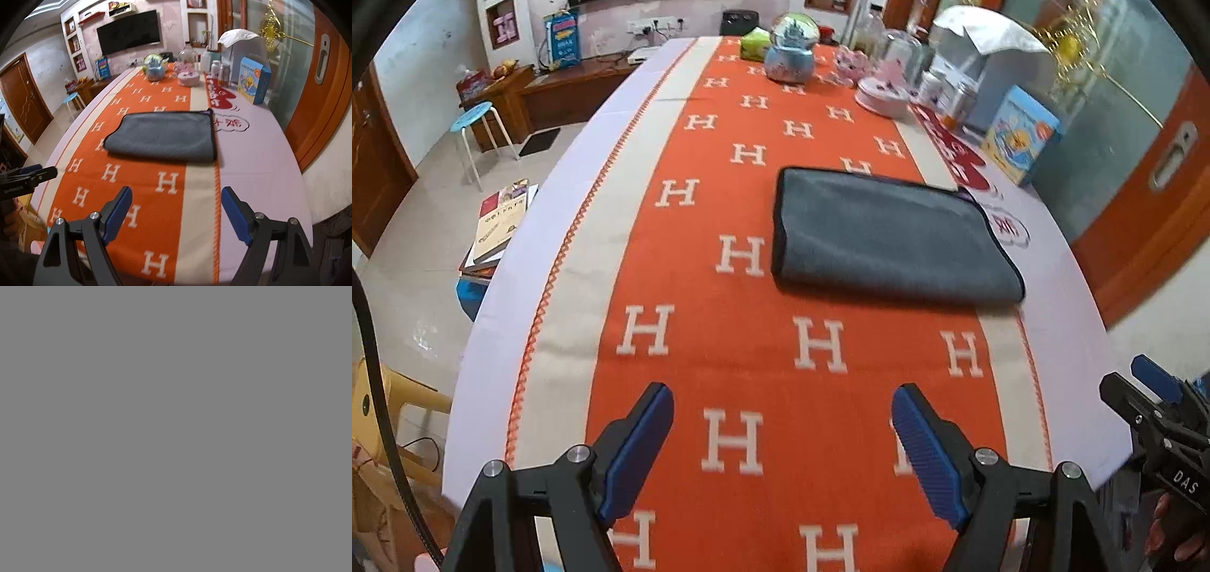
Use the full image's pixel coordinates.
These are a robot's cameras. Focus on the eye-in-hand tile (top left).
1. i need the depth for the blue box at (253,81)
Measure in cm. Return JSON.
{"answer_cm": 41.0}
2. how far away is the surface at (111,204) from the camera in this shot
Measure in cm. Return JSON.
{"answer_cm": 8.4}
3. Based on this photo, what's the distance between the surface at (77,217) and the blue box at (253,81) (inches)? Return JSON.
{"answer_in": 28.2}
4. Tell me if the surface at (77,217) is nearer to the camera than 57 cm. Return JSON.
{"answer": true}
